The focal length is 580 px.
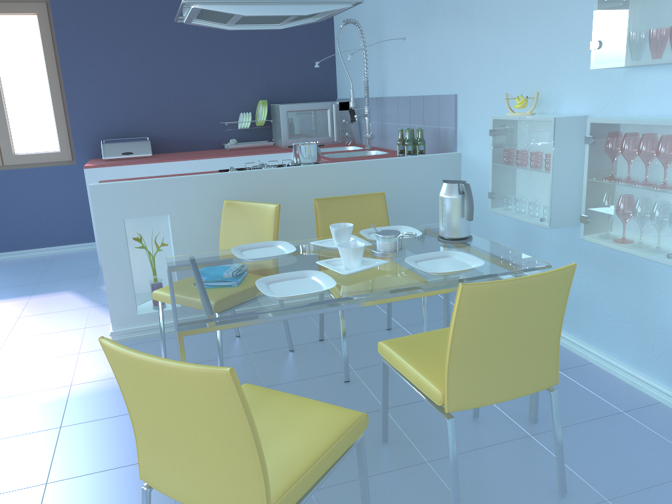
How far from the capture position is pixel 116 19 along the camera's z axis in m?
4.56

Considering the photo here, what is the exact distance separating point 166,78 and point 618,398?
4070 mm

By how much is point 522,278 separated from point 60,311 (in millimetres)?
2918

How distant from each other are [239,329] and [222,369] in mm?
2047

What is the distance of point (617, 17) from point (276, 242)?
142cm

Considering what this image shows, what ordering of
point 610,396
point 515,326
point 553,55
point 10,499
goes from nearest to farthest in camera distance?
point 515,326
point 10,499
point 610,396
point 553,55

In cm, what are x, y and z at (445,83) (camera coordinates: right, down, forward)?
(63, -98, 337)

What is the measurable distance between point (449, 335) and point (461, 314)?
2.8 inches

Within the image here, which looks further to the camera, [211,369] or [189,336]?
[189,336]

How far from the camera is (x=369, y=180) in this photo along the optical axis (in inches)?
125

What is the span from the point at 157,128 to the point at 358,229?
2815 mm

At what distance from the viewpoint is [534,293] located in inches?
57.3

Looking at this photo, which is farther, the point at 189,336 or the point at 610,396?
the point at 189,336

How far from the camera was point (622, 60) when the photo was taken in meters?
1.92

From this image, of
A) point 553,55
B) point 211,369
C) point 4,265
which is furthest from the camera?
point 4,265

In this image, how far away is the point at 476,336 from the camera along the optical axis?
146cm

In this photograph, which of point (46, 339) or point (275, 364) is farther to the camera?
point (46, 339)

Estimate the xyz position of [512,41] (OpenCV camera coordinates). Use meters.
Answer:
(0.83, -0.99, 2.73)

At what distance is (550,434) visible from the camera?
1976 mm

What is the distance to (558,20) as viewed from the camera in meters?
2.41

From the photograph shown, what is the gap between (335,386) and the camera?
238cm

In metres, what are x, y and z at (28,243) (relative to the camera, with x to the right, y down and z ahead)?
(-2.50, -0.07, 4.73)

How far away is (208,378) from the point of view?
1026 mm
